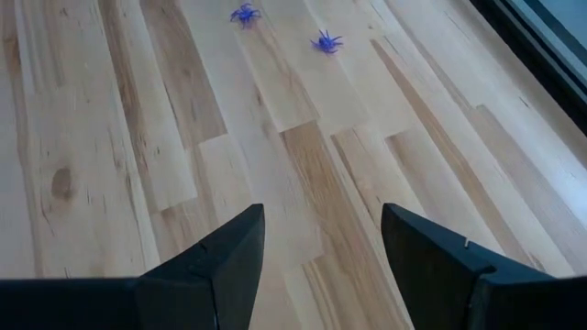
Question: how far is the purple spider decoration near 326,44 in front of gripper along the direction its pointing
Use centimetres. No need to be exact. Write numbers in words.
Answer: twenty-five centimetres

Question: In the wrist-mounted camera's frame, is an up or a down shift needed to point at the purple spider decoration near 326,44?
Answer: up

